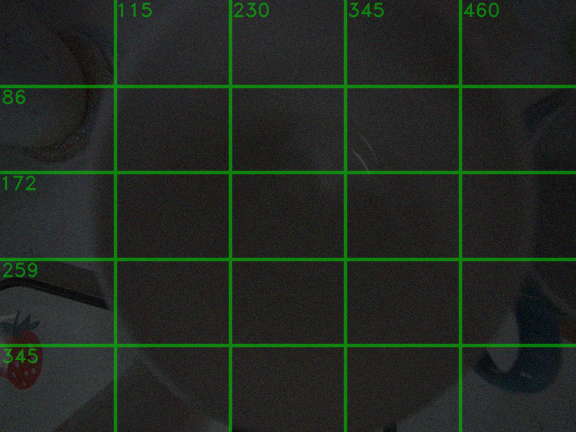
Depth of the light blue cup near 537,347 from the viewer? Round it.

The depth is 0.09 m.

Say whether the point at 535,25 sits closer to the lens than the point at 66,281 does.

yes

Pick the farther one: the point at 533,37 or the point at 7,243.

The point at 7,243 is more distant.

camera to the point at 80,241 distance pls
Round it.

Roughly 0.21 m.

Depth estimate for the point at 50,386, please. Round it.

The depth is 0.21 m.

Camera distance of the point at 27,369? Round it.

0.21 m.

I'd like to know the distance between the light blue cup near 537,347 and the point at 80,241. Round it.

Estimated: 0.31 m.

